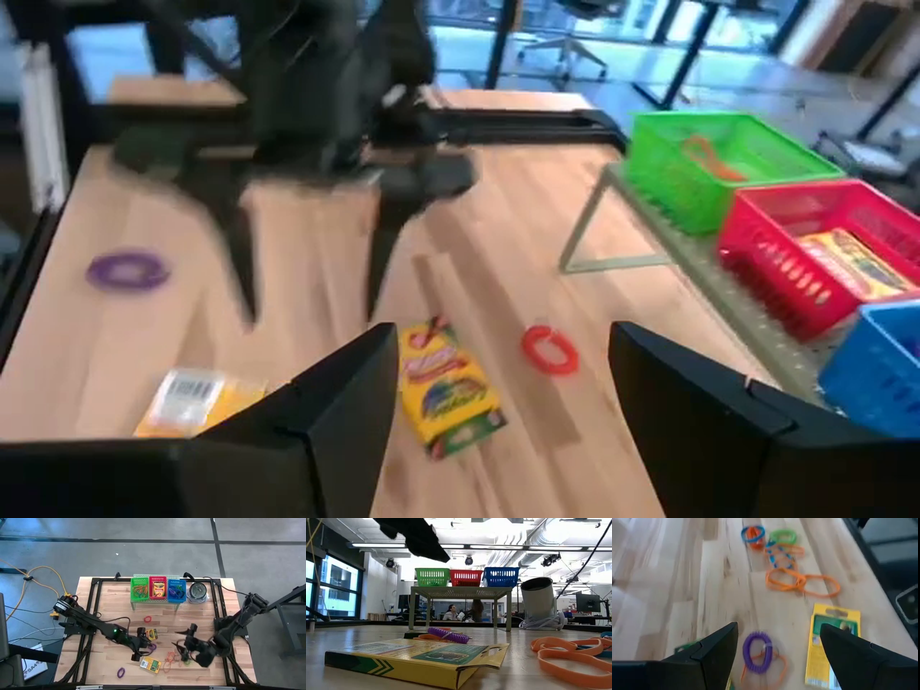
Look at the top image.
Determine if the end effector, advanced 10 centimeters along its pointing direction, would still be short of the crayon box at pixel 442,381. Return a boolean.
True
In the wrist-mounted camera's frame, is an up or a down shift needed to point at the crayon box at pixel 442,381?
Down
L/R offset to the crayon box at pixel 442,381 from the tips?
Left by 3.4 centimeters
